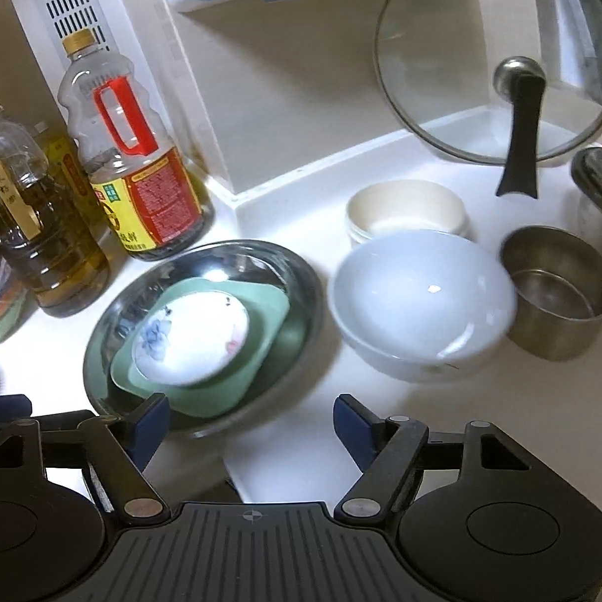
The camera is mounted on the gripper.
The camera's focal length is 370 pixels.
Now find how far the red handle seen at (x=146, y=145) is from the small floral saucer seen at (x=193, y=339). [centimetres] Estimated: 21.6 centimetres.
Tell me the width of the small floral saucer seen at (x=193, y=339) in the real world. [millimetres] 104 millimetres, roughly.
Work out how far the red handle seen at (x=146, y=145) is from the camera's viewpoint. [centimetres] I'd say 36.6 centimetres.
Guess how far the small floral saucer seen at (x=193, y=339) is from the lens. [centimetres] The depth is 32.7 centimetres.
